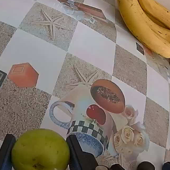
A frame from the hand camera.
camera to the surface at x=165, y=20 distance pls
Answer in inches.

About 12.1 inches

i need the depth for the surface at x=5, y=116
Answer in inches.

About 5.2 inches

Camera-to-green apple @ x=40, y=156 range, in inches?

About 3.3 inches

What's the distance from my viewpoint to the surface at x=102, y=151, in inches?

About 6.6 inches

